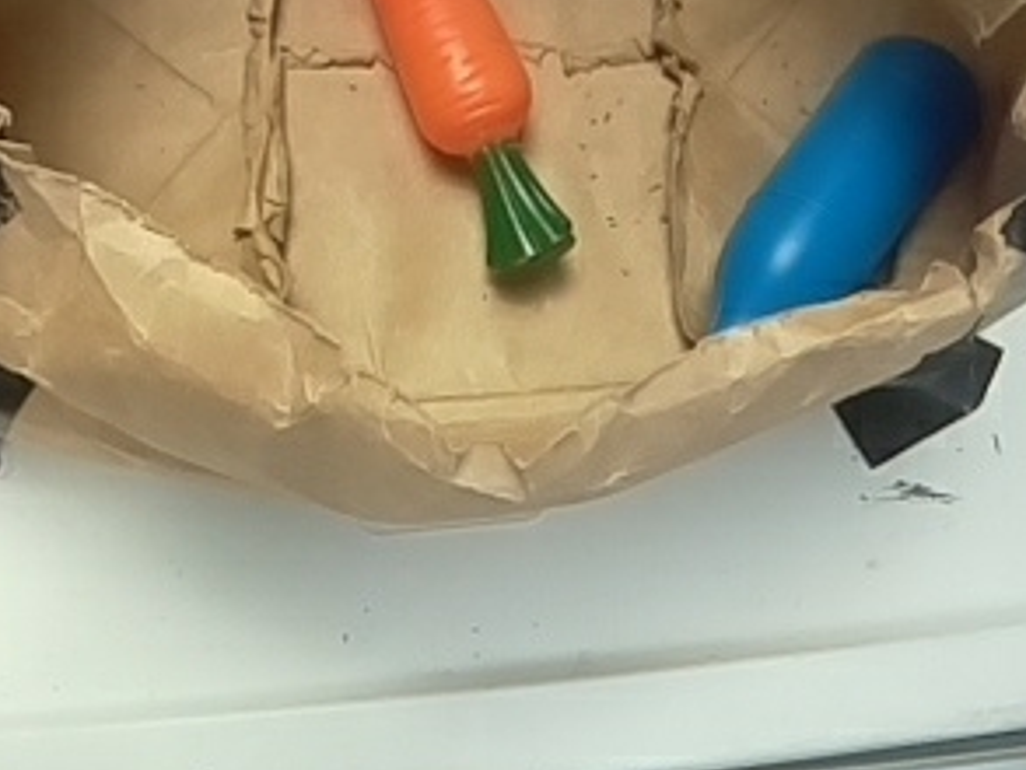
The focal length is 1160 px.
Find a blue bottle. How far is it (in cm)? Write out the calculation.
Pixel: (821, 229)
Endpoints: (784, 158), (898, 239)
Span in pixels = √((898 − 784)² + (239 − 158)²) = 140 px
True span ≈ 3.2 cm
Depth = focal length × true span / span in pixels = 1160 × 3.2 / 140 = 26.5 cm
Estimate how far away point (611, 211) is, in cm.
29.7
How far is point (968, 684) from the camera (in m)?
0.280
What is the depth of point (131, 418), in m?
0.189
